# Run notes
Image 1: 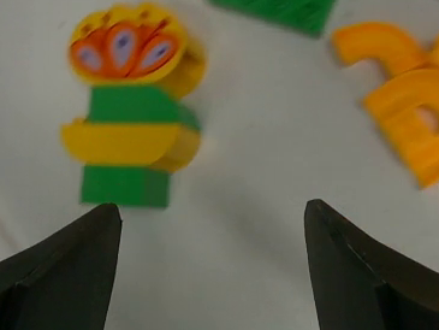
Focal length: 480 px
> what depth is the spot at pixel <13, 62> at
28.6 cm
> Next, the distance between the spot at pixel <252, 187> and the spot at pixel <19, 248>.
13.9 cm
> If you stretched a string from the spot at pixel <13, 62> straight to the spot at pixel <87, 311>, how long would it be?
21.6 cm
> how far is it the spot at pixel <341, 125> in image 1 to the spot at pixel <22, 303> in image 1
17.1 cm
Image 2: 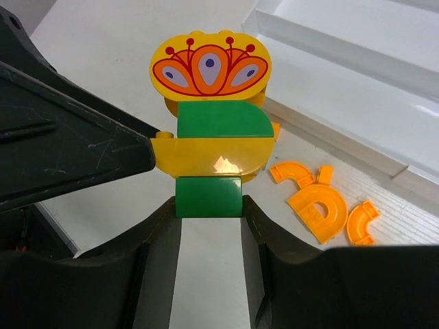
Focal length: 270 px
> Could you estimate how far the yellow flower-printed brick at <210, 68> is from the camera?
13.7 cm
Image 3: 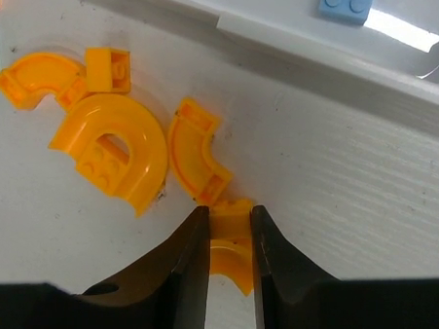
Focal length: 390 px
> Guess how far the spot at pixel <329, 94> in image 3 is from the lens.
14.0 cm
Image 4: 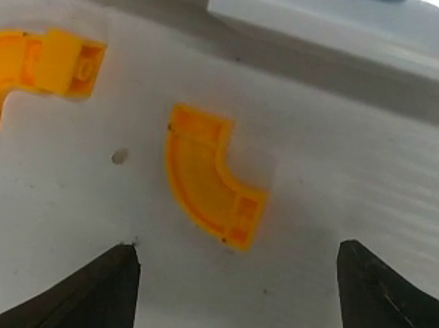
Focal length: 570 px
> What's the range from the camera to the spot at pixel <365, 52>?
10.7 cm
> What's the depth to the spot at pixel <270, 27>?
11.0 cm
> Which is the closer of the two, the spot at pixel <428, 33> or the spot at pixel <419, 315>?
the spot at pixel <419, 315>
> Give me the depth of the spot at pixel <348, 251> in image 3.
15.0 cm
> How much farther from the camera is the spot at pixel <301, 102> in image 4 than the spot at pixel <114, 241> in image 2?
6.7 cm
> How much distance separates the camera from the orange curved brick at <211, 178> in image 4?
15.7 cm
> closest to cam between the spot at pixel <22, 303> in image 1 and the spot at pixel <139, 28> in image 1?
the spot at pixel <22, 303> in image 1
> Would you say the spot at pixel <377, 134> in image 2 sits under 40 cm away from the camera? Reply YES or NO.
YES
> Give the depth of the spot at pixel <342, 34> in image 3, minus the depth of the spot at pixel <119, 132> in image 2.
3.1 cm
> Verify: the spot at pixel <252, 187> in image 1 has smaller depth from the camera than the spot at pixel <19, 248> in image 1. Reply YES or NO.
YES
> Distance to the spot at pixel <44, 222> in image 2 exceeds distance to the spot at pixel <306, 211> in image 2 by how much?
9.4 cm
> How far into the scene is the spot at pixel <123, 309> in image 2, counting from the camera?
6.2 cm
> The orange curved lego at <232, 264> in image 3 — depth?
15.2 cm
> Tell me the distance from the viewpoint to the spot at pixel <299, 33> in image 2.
27.3 cm
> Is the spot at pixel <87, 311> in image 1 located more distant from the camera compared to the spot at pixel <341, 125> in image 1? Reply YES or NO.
NO
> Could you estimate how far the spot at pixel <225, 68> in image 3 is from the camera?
14.7 cm
